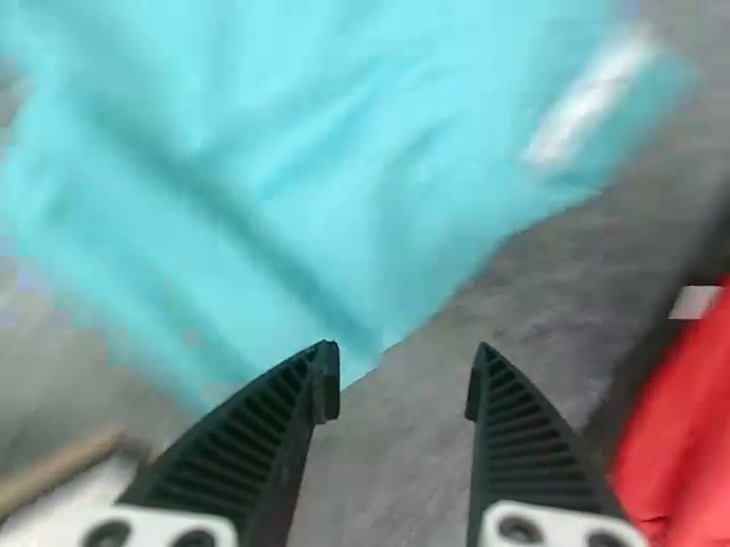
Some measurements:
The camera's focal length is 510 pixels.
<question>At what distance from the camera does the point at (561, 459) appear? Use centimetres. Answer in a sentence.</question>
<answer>The point at (561, 459) has a depth from the camera of 9.0 cm.</answer>
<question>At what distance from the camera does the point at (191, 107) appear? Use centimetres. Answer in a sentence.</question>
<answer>The depth of the point at (191, 107) is 17.3 cm.</answer>
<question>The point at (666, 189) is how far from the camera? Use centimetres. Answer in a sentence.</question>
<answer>Seen from the camera, the point at (666, 189) lies at a depth of 20.2 cm.</answer>
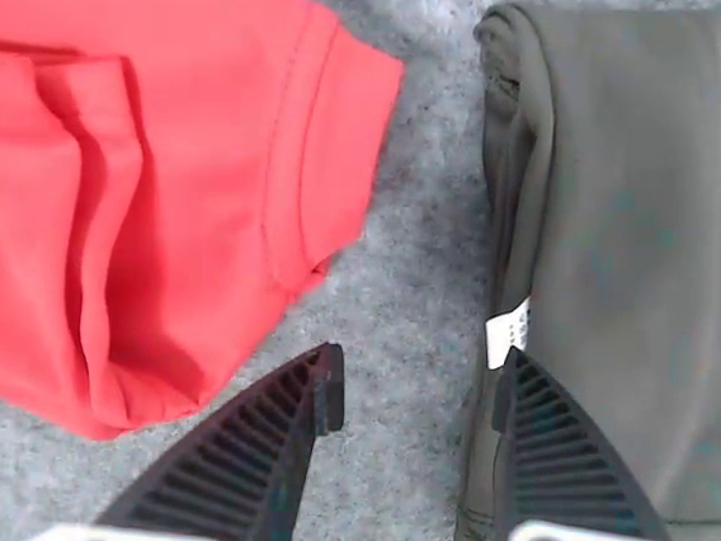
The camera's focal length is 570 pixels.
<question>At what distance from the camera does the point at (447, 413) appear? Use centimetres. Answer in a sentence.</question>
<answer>The point at (447, 413) has a depth from the camera of 18.1 cm.</answer>
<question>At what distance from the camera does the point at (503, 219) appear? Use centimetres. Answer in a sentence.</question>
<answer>The depth of the point at (503, 219) is 14.7 cm.</answer>
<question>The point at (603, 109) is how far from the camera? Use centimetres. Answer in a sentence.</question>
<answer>Seen from the camera, the point at (603, 109) lies at a depth of 13.2 cm.</answer>
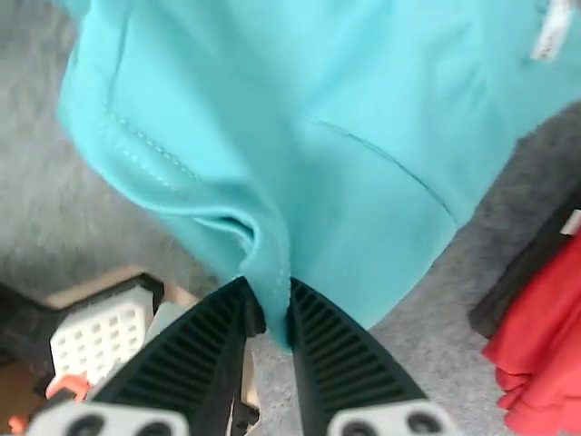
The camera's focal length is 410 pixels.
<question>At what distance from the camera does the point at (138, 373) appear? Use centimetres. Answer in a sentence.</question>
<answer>The point at (138, 373) has a depth from the camera of 8.5 cm.</answer>
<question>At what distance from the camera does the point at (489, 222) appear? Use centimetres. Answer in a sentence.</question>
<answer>The depth of the point at (489, 222) is 22.1 cm.</answer>
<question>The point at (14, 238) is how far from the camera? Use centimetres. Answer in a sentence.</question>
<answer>Seen from the camera, the point at (14, 238) lies at a depth of 21.8 cm.</answer>
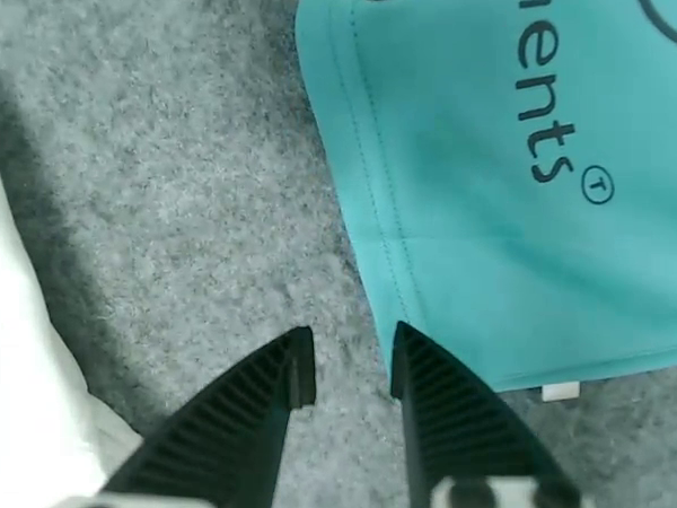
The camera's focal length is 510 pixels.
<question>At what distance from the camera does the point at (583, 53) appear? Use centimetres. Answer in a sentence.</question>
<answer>The point at (583, 53) has a depth from the camera of 15.5 cm.</answer>
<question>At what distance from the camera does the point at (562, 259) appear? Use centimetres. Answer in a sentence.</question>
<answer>The depth of the point at (562, 259) is 16.6 cm.</answer>
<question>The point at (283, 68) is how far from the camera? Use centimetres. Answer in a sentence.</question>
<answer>Seen from the camera, the point at (283, 68) lies at a depth of 15.9 cm.</answer>
